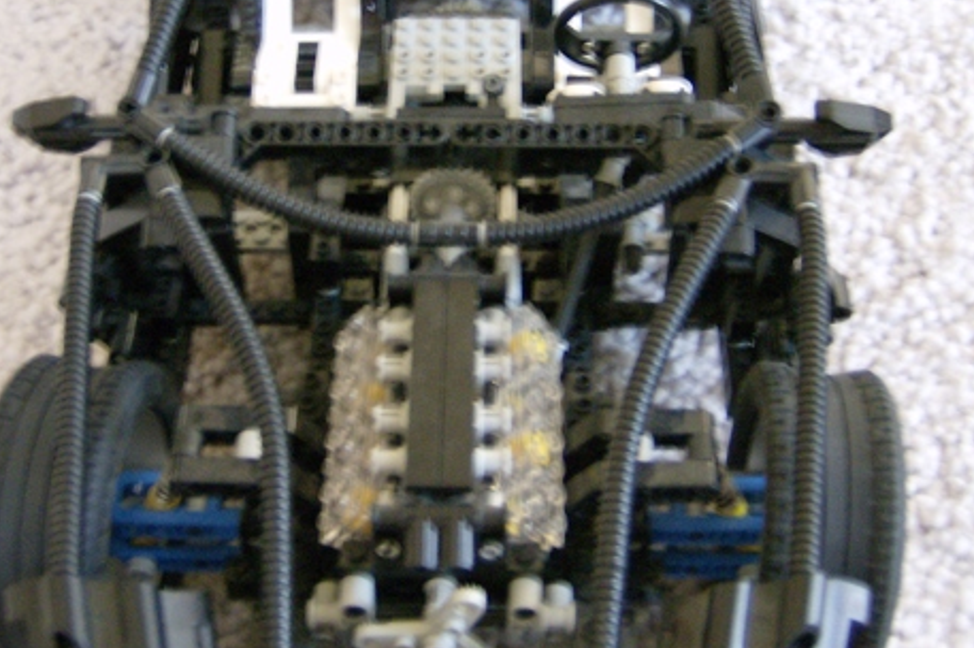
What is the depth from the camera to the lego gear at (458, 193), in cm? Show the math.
Opposite edges: (409, 195), (497, 195)
True span across the view ≈ 2.6 cm
Span in the image = 497 - 409 = 88 px
Focal length ≈ 1560 px
Depth = focal length * true span / span in the image = 1560 * 2.6 / 88 = 46.1 cm
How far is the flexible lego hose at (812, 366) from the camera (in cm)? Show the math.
Opposite edges: (812, 165), (809, 572)
True span across the view ≈ 10.1 cm
Span in the image = sqrt((812 - 809)^2 + (572 - 165)^2) = 407 px
Depth = focal length * true span / span in the image = 1560 * 10.1 / 407 = 38.7 cm
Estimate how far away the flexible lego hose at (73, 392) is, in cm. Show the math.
Opposite edges: (89, 158), (60, 575)
True span across the view ≈ 10.1 cm
Span in the image = sqrt((89 - 60)^2 + (575 - 158)^2) = 418 px
Depth = focal length * true span / span in the image = 1560 * 10.1 / 418 = 37.7 cm
